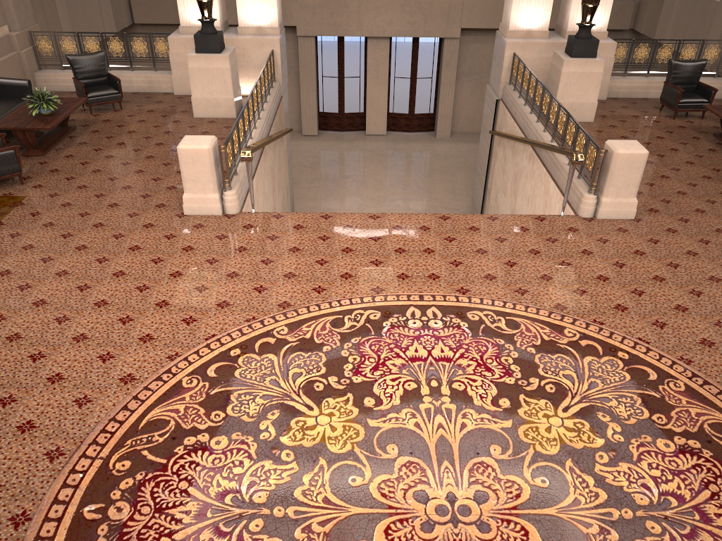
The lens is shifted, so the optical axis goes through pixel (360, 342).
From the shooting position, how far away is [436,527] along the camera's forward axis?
3.82m

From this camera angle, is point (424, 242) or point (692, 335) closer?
point (692, 335)

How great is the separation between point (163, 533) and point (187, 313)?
7.88ft

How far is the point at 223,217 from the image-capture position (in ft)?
23.8

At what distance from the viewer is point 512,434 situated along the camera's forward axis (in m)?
4.48

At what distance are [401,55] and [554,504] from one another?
53.9ft

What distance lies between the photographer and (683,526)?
152 inches

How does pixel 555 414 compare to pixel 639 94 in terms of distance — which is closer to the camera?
pixel 555 414

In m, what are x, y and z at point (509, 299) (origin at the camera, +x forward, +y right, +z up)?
(5.92, 1.41, 0.41)

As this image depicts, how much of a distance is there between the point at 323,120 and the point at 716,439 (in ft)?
54.0

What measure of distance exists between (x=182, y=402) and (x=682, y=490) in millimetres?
3560

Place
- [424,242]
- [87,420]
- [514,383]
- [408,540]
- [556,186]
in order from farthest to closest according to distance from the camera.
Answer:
[556,186], [424,242], [514,383], [87,420], [408,540]

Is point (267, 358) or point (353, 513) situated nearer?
point (353, 513)

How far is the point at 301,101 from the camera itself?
58.8ft

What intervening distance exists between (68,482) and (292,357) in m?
1.91

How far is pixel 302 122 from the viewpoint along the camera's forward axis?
18.3 metres

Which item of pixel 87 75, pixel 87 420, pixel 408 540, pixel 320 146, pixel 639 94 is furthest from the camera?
pixel 320 146

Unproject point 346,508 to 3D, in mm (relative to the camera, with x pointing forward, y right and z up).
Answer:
(3929, -91, -1059)

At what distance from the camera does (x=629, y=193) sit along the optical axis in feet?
23.6

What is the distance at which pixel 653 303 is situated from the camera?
19.3 feet

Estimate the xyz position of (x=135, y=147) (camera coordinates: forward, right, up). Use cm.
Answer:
(910, -331, 285)

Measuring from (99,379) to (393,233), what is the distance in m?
3.54

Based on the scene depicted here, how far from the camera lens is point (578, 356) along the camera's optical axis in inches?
205
